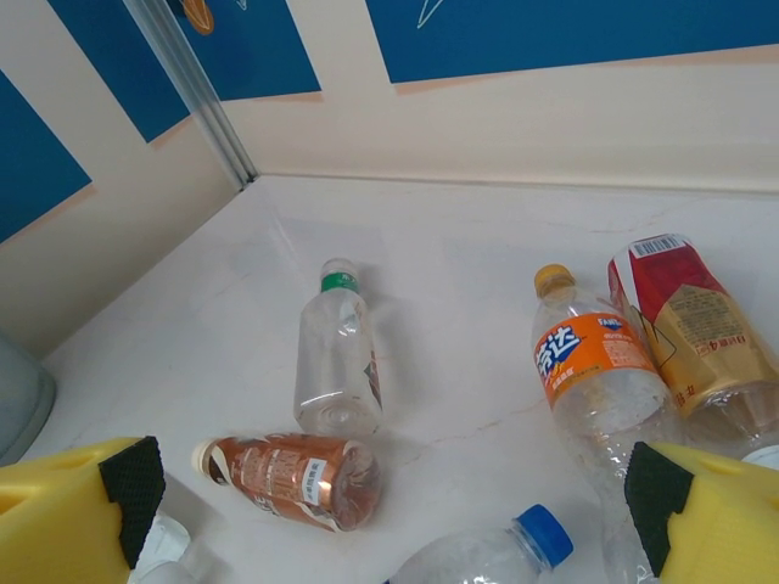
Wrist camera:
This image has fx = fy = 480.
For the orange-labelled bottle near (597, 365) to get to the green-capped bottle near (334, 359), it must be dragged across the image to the left.
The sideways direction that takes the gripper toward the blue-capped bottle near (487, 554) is right.
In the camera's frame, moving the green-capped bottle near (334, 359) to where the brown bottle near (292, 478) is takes 2.0 centimeters to the left, 6.9 centimeters down and 6.3 centimeters back.
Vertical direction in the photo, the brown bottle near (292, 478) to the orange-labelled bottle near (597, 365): up.
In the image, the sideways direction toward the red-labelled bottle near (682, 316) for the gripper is right.
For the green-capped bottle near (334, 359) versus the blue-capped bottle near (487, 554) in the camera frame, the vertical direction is up.
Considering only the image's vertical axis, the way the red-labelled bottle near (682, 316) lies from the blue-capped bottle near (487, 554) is up.
